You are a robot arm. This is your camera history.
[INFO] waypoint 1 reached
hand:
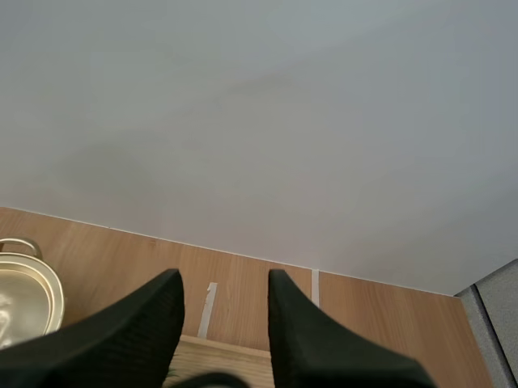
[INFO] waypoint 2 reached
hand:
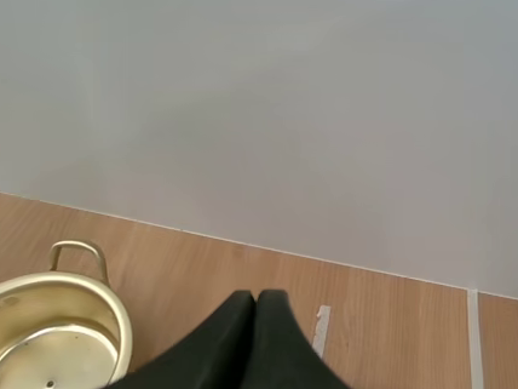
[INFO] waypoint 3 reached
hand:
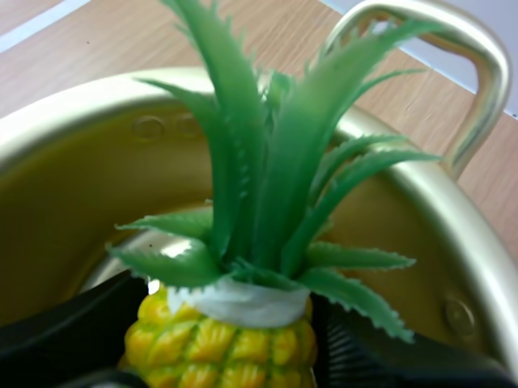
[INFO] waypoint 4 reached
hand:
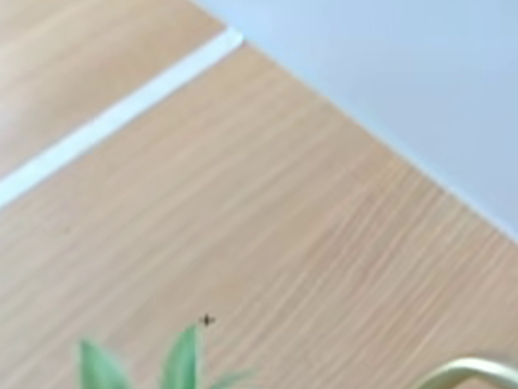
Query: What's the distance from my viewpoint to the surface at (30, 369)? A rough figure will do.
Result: About 254mm.
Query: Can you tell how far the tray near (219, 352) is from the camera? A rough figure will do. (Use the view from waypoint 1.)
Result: About 409mm.
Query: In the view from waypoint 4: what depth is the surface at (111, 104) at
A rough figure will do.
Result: About 333mm.
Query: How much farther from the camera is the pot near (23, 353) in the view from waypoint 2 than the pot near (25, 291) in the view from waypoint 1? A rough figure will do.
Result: 120mm.
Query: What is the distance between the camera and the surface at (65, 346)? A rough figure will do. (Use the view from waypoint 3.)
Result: About 73mm.
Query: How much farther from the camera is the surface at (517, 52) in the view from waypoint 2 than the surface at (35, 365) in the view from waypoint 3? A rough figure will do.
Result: 232mm.
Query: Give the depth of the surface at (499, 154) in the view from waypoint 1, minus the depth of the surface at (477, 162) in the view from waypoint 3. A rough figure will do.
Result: 161mm.
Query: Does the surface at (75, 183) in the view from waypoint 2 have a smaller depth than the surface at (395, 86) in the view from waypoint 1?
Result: Nope.
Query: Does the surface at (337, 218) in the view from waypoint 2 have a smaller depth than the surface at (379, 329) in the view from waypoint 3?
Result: Nope.
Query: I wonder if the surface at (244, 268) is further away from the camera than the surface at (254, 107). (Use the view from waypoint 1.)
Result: Yep.
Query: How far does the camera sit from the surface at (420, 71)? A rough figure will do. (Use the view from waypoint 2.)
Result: About 329mm.
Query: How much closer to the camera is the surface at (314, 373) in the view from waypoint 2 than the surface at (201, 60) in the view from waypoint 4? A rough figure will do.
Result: 278mm.
